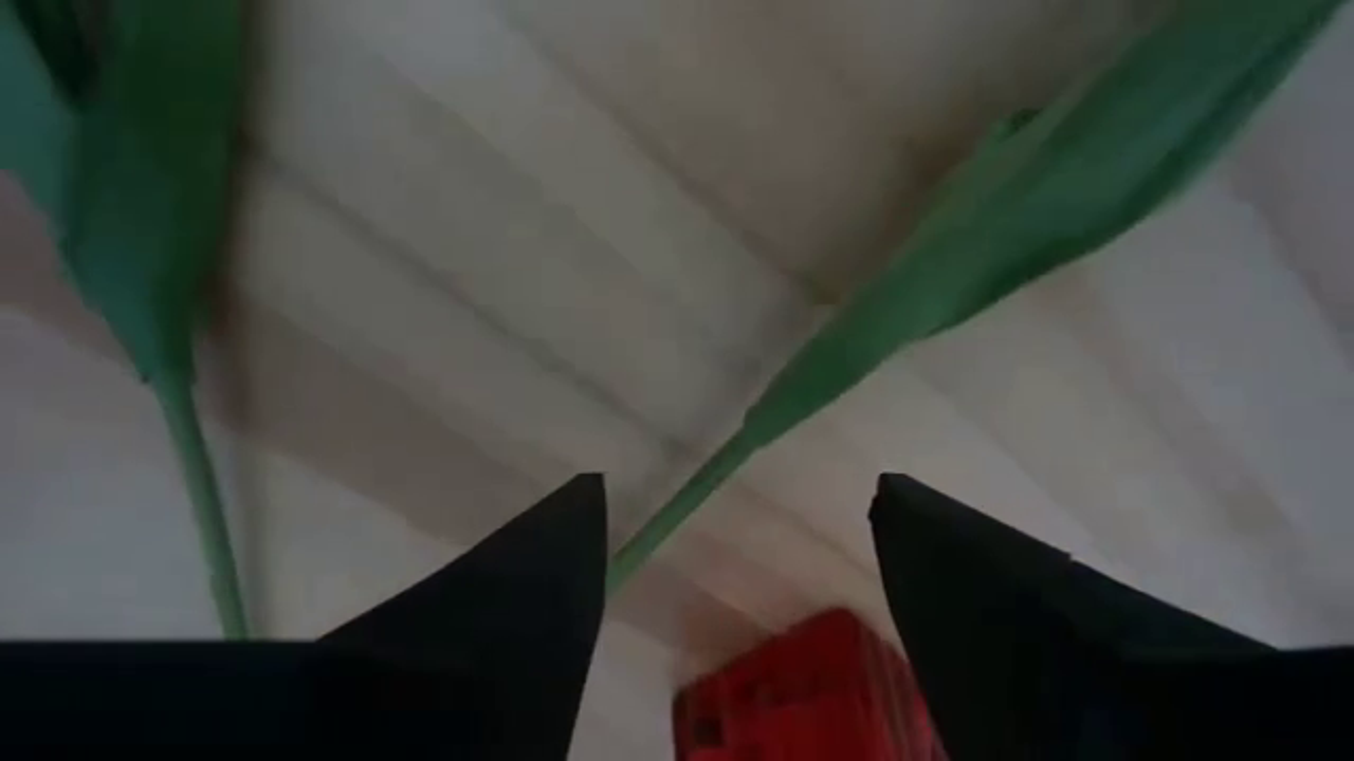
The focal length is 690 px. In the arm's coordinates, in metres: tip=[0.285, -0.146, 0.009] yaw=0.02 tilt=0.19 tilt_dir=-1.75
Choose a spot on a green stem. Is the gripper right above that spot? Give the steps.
Green stem: at (172, 387)
Going straight down, the gripper lands at: (746, 441)
Offset right in the picture ≈ -0.098 m
Offset up in the picture ≈ 0.012 m
Picture right, in the arm's axes = (cos(yaw), sin(yaw)) = (cos(0.02), sin(0.02)) = (1.000, 0.020)
Picture up, in the arm's axes = (-sin(yaw), cos(yaw)) = (-0.020, 1.000)
Move = offset right · picture right + offset up · picture up = -0.098 · (1.000, 0.020) + 0.012 · (-0.020, 1.000) = (-0.098, 0.010) m
New position = tip + move = (0.285, -0.146) + (-0.098, 0.010) = (0.187, -0.136) m
Length of the move = √((-0.098)² + 0.010²) = 0.099 m
Lined up (within 0.02 m)? 0.099 ≥ 0.02, so no
